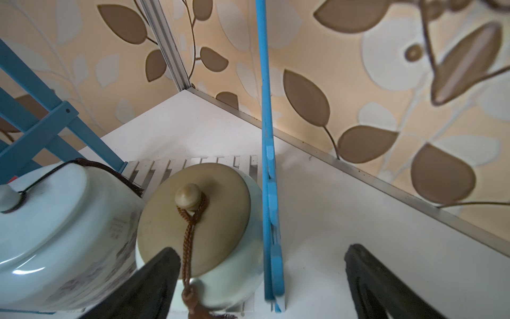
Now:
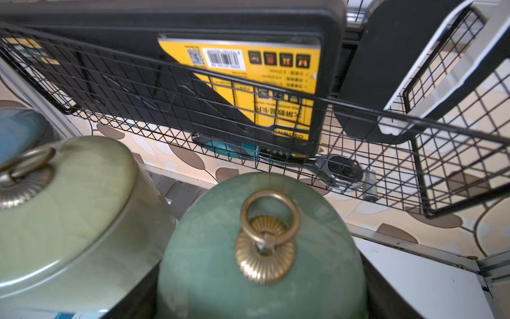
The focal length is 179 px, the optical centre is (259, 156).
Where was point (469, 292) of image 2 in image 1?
out of view
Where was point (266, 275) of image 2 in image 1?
moved
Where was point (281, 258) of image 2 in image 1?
moved
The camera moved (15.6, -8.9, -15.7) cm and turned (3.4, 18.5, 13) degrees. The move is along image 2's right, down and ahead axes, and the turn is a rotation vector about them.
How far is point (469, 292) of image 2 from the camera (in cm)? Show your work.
In image 1: out of view, so can't triangulate
Depth ≈ 36.5 cm
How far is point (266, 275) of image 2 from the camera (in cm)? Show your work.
In image 1: it moved, so can't triangulate
Depth ≈ 6.3 cm
